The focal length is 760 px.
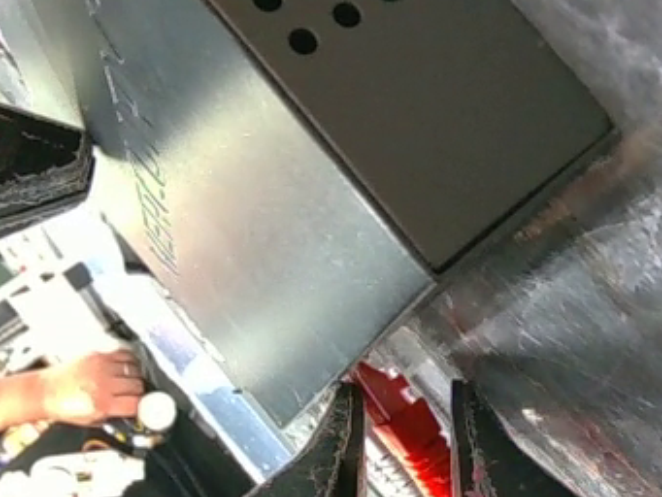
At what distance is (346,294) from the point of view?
0.09 m

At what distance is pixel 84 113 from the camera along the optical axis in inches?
5.82

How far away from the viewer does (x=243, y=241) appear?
0.11 metres

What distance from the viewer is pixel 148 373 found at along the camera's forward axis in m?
1.03

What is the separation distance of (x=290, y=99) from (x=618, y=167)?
0.110 feet

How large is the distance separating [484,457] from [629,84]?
5.5cm

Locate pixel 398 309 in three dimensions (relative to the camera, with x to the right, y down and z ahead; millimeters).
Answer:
(7, 6, 74)

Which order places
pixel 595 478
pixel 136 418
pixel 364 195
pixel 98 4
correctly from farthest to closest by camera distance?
pixel 136 418
pixel 595 478
pixel 98 4
pixel 364 195

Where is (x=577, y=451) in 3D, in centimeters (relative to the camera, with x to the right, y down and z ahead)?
(4.2, 3.5, 12.4)

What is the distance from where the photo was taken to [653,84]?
6.4 cm

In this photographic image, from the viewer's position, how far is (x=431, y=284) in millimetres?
65

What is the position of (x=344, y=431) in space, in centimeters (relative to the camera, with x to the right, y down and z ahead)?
(0.2, 2.8, 11.3)

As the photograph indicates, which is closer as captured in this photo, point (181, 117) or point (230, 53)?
point (230, 53)

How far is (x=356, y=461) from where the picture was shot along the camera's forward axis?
0.10m

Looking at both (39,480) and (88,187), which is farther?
(39,480)

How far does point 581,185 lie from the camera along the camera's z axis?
0.266ft

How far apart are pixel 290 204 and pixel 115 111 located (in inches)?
2.19

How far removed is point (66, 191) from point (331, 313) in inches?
3.30

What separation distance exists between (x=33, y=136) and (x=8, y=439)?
0.95m

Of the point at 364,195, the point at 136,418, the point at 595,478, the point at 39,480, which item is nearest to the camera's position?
the point at 364,195

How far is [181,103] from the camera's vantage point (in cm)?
9.2

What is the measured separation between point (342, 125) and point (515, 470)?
2.11 inches
